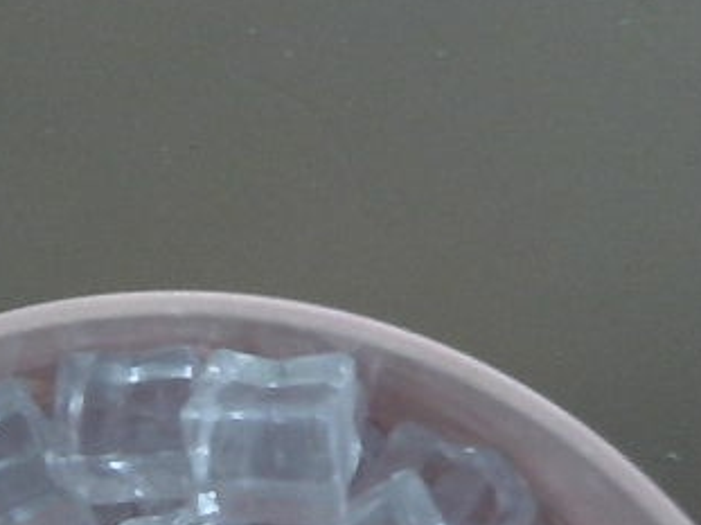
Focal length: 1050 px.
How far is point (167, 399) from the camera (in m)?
0.169
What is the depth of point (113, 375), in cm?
16.9
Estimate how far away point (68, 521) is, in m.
0.175
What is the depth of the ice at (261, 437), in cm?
17.0
